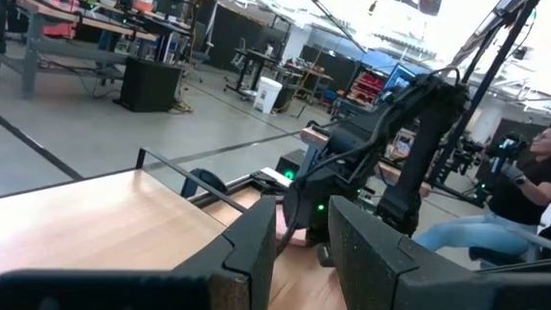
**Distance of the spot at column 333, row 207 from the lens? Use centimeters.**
Approx. 9.8 centimeters.

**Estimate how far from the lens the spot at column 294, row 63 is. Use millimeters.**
Approx. 5550 millimeters.

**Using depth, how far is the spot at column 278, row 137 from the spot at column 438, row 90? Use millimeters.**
Approx. 4050 millimeters.

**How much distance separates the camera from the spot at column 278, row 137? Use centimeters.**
Approx. 456.4 centimeters.

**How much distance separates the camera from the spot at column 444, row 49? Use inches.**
Approx. 183.3 inches.

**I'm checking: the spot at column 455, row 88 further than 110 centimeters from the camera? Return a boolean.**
False

